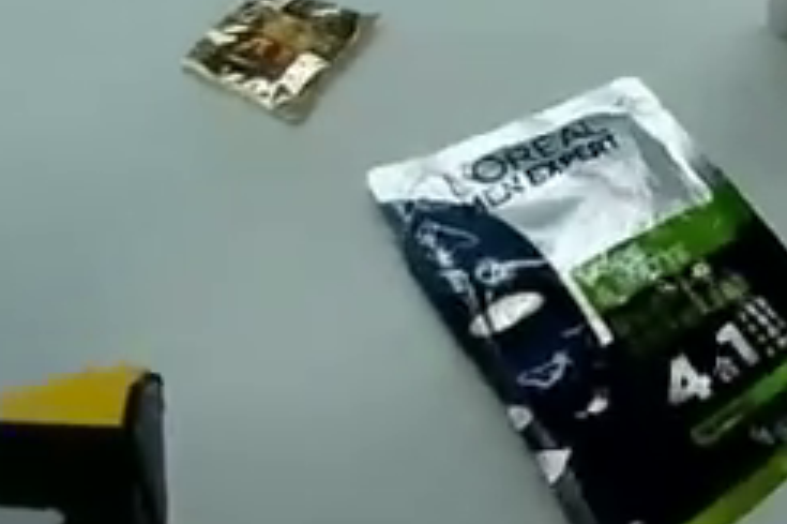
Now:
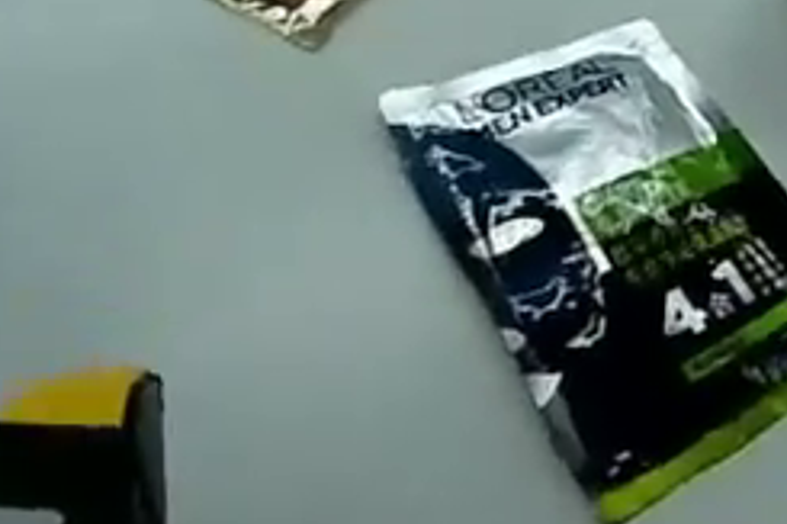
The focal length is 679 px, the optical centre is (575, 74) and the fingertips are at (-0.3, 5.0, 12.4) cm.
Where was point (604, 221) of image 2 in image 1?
[603, 290]
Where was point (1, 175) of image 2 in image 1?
out of view
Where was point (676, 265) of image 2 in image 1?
[679, 331]
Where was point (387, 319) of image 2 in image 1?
[388, 392]
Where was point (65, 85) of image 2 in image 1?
[48, 167]
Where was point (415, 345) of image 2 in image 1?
[419, 421]
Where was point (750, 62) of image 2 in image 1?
[740, 109]
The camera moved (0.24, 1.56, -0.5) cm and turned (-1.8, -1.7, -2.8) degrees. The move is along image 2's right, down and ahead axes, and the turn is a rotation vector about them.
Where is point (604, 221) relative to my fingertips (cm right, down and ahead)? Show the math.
In image 1: (603, 290)
Lens distortion: too large to triangulate
Depth ~ 22.0 cm
Right of the camera = (x - centre x) * depth / focal length = (604 - 575) * 22.0 / 679 = 0.9 cm
Down from the camera = (y - centre y) * depth / focal length = (221 - 74) * 22.0 / 679 = 4.8 cm
From the fingertips = (right, down, depth) - fingertips = (0.9, 4.8, 22.0) - (-0.3, 5.0, 12.4) = (1.2, -0.2, 9.6) cm
Between the fingers? no
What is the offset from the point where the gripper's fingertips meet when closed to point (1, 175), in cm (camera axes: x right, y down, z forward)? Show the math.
In image 1: out of view, so can't triangulate
Depth ~ 17.8 cm
Right of the camera ~ -20.8 cm
Down from the camera ~ 3.7 cm
From the fingertips = (right, down, depth) - fingertips = (-20.8, 3.7, 17.8) - (-0.3, 5.0, 12.4) = (-20.5, -1.3, 5.4) cm
Between the fingers? no
